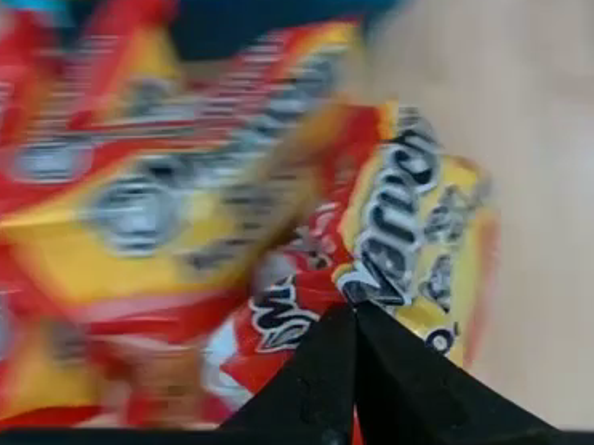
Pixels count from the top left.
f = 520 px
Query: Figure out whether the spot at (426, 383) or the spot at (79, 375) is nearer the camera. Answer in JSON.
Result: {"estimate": "spot at (426, 383)"}
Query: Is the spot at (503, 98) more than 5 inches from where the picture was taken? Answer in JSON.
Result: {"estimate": true}
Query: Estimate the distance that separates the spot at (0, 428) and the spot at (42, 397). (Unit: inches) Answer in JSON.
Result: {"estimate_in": 0.5}
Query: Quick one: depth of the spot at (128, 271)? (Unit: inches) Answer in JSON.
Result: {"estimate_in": 5.1}
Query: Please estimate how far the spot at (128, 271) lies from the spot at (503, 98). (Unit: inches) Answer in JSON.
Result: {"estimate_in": 9.4}
